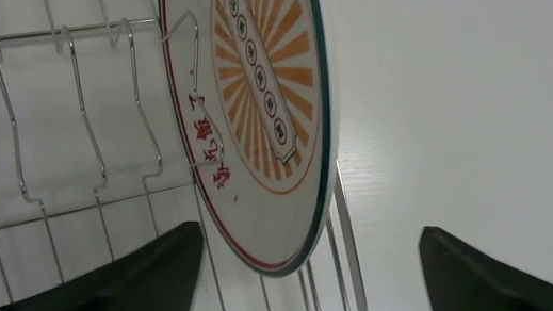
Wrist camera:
<question>Which direction and how far sideways to align the fingertips with the rack located at (342, 233)? Tell me briefly.</question>
<answer>Approximately 2.5 centimeters to the right.</answer>
<question>Is the orange plate located at (255, 95) inside 3 centimeters of the manipulator's finger tips? Write 1 for yes and 0 for no.</question>
<answer>0</answer>
<question>remaining end effector advance to the rack located at (342, 233)? Tell me briefly.</question>
<answer>About 10.4 centimeters.</answer>
